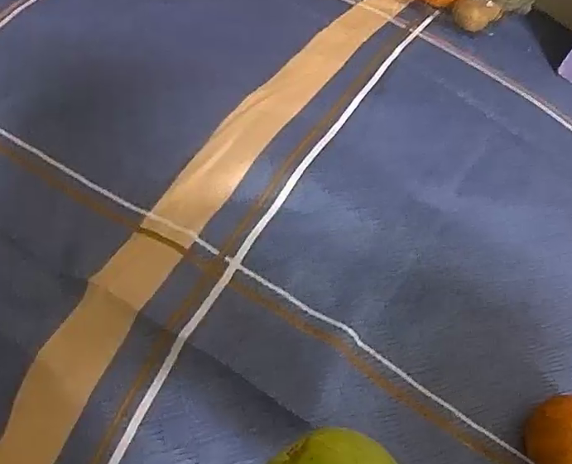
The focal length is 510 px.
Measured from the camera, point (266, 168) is 23.7 cm away.
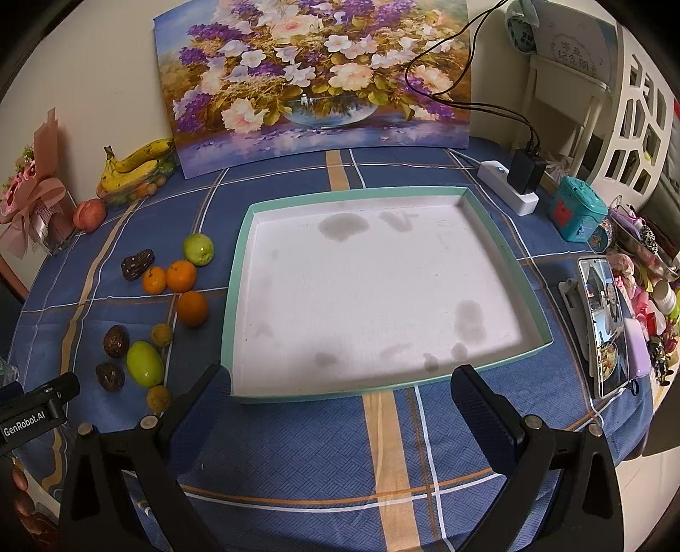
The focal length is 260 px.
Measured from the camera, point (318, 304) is 24.7 cm away.
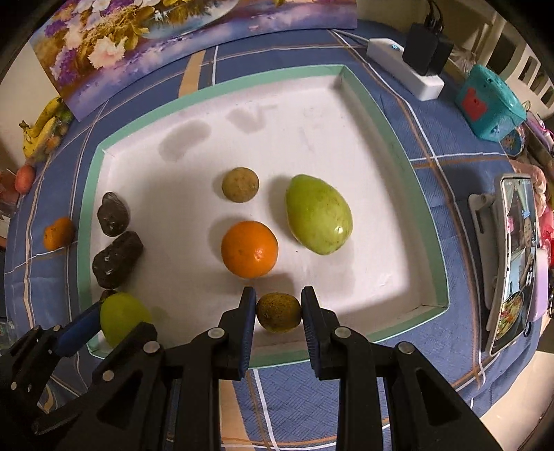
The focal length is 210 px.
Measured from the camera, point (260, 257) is 11.9 cm away.
